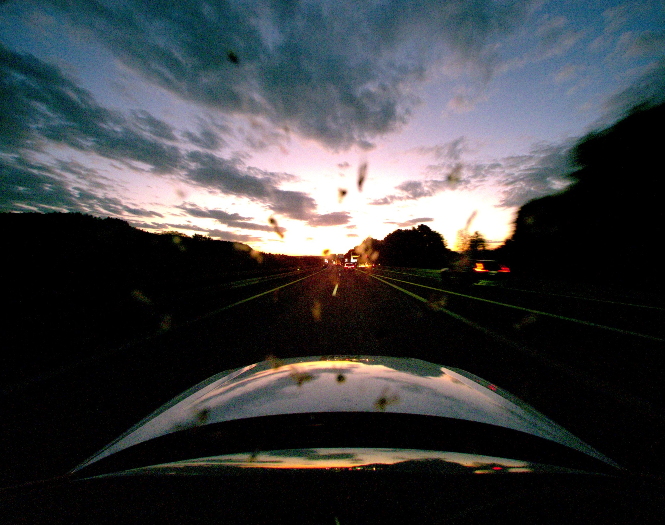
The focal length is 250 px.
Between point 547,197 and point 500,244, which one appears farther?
point 500,244

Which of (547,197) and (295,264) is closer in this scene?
(547,197)

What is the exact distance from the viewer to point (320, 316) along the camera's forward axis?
7.11 metres

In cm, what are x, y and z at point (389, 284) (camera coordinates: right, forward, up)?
(353, 1689, -155)

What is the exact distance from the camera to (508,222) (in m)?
24.0

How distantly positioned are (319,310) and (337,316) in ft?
3.47

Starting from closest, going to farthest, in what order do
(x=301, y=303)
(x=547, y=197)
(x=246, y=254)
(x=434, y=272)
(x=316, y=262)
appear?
1. (x=301, y=303)
2. (x=246, y=254)
3. (x=547, y=197)
4. (x=434, y=272)
5. (x=316, y=262)

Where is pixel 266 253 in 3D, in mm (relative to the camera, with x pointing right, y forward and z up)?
(-5886, 20659, 613)

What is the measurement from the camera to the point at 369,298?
1055cm

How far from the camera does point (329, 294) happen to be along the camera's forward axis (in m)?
11.9

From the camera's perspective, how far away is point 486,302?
871 cm

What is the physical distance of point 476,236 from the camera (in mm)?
35014

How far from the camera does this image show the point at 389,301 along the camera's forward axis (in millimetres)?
9556

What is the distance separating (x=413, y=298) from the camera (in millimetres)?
10175

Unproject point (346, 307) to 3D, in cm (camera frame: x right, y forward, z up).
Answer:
(33, 844, -155)

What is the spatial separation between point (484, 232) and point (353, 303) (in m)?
32.7

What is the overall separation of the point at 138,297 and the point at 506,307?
1099cm

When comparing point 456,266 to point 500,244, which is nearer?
point 456,266

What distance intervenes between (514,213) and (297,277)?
21.8 meters

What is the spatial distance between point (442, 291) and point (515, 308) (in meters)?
4.62

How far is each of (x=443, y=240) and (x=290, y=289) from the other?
234 ft

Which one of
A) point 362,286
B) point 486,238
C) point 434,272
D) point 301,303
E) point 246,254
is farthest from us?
point 486,238

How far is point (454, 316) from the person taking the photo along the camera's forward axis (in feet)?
22.1
